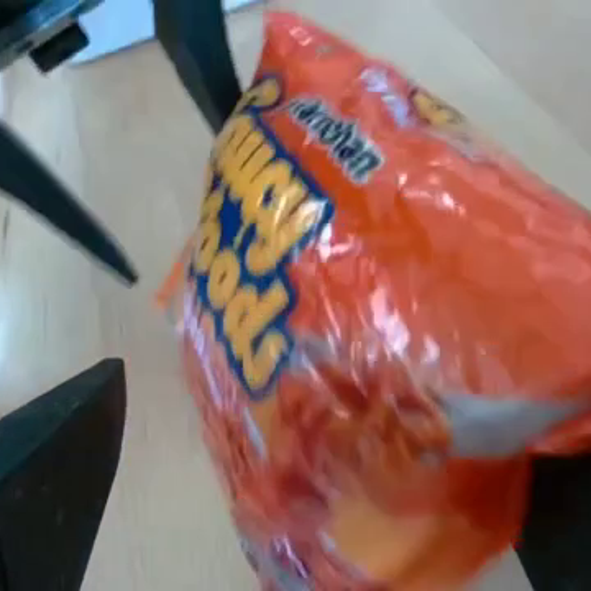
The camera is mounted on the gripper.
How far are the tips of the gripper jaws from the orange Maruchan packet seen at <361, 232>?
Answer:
1.5 inches.
